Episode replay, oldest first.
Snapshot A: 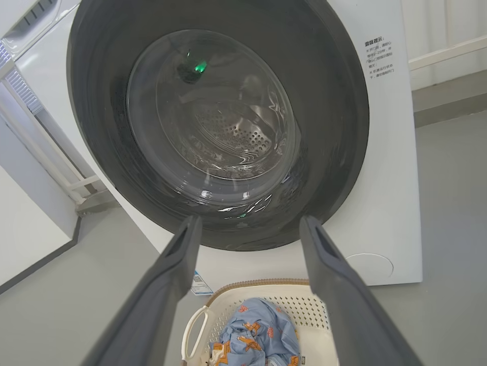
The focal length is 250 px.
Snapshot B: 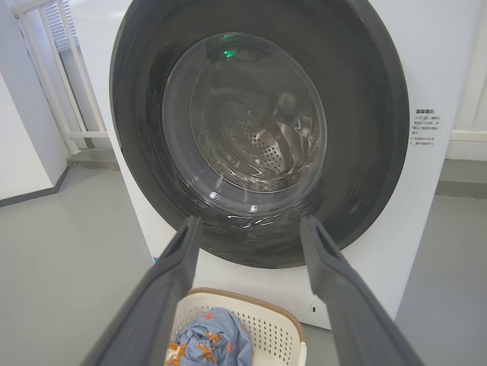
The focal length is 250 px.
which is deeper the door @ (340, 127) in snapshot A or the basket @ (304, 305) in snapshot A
The basket
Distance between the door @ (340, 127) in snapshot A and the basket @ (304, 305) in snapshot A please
0.354 metres
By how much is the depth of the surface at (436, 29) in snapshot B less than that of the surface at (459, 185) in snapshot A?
0.400 metres
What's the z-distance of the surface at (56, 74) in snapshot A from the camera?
0.385 metres
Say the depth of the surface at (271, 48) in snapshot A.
0.282 metres
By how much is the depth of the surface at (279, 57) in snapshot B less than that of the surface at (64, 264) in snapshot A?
0.894 metres
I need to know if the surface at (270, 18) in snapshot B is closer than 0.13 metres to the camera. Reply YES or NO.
NO
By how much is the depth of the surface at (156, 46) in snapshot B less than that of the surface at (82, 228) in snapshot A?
1.171 metres
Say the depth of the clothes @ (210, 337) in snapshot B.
0.442 metres
